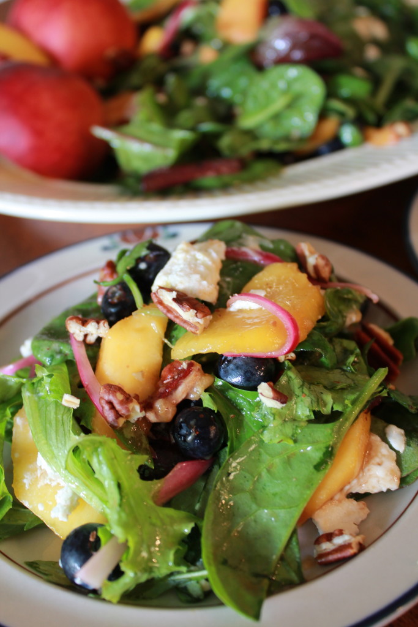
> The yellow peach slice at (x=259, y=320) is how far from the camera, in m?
Along the camera's viewing axis, the yellow peach slice at (x=259, y=320) is 0.265 m out.
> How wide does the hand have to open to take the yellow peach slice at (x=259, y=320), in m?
The real-world width of the yellow peach slice at (x=259, y=320) is close to 0.022 m.
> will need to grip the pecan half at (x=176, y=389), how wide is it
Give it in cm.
Side to side, the width of the pecan half at (x=176, y=389) is about 1.3 cm.
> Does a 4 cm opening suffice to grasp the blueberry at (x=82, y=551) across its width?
Yes.
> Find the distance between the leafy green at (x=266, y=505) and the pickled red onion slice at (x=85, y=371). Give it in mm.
From the leafy green at (x=266, y=505) to the pickled red onion slice at (x=85, y=371) it is 74 mm.
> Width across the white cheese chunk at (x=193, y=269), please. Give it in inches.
Width-wise, the white cheese chunk at (x=193, y=269) comes in at 0.9 in.
